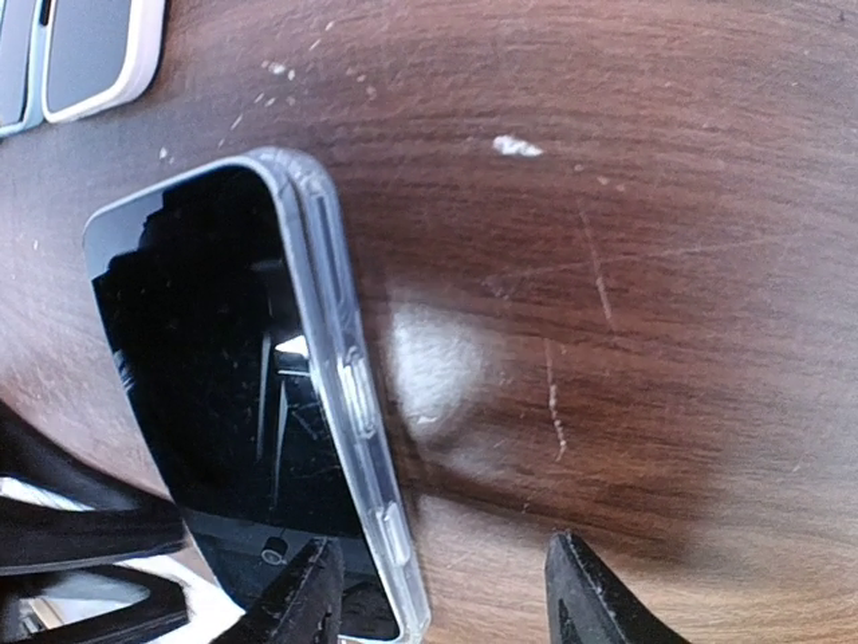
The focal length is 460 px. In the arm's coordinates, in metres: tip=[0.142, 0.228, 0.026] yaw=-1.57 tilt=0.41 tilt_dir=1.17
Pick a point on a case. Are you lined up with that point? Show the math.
Case: pixel (299, 184)
Spot straight below the gripper: (469, 515)
Gap right in the image ≈ -0.031 m
Gap up in the image ≈ 0.081 m
Image right, in the arm's axes = (cos(yaw), sin(yaw)) = (cos(-1.57), sin(-1.57)) = (0.001, -1.000)
Image up, in the arm's axes = (-sin(yaw), cos(yaw)) = (1.000, 0.001)
Move = gap right * image right + gap up * image up = -0.031 * (0.001, -1.000) + 0.081 * (1.000, 0.001) = (0.081, 0.031) m
Target = tip + move = (0.142, 0.228) + (0.081, 0.031) = (0.223, 0.259) m
Distance to move = sqrt(0.081^2 + 0.031^2) = 0.087 m
Lined up (within 0.02 m)? 0.087 >= 0.02, so no
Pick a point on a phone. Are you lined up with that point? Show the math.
Phone: pixel (219, 267)
Spot straight below the gripper: (469, 515)
Gap right in the image ≈ -0.050 m
Gap up in the image ≈ 0.064 m
Image right, in the arm's axes = (cos(yaw), sin(yaw)) = (cos(-1.57), sin(-1.57)) = (0.001, -1.000)
Image up, in the arm's axes = (-sin(yaw), cos(yaw)) = (1.000, 0.001)
Move = gap right * image right + gap up * image up = -0.050 * (0.001, -1.000) + 0.064 * (1.000, 0.001) = (0.064, 0.050) m
Target = tip + move = (0.142, 0.228) + (0.064, 0.050) = (0.206, 0.278) m
Distance to move = sqrt(0.064^2 + 0.050^2) = 0.081 m
Lined up (within 0.02 m)? 0.081 >= 0.02, so no
